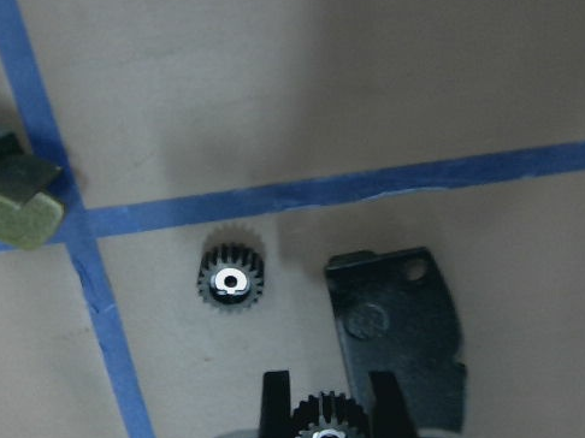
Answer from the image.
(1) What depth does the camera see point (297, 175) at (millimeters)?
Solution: 174mm
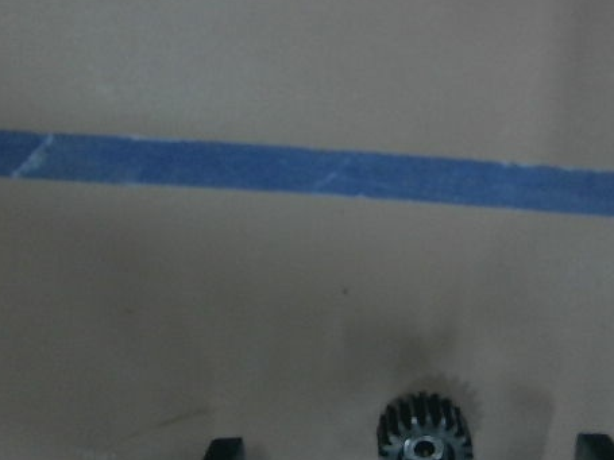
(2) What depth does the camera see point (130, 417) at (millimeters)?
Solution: 153mm
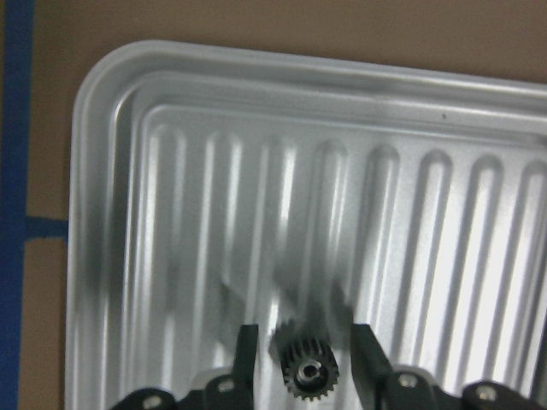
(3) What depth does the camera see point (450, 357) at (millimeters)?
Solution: 163mm
